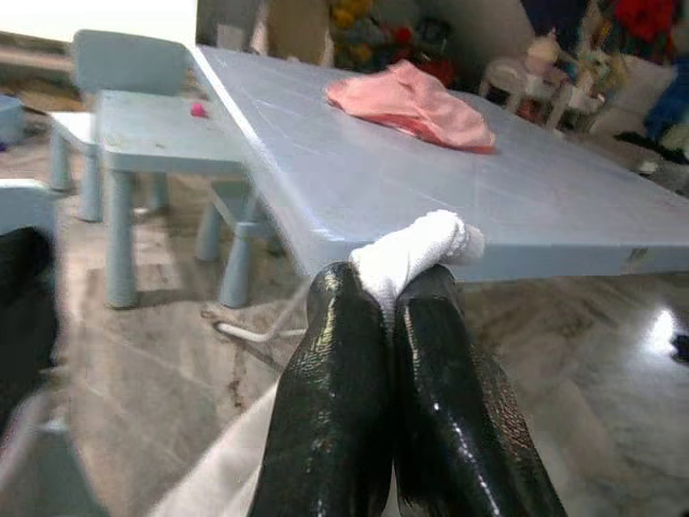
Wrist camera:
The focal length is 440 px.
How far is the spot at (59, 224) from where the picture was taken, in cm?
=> about 50.2 centimeters
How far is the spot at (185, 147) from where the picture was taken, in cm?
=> about 112.1 centimeters
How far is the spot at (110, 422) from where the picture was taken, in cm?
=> about 94.4 centimeters
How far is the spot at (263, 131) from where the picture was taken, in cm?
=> about 51.6 centimeters
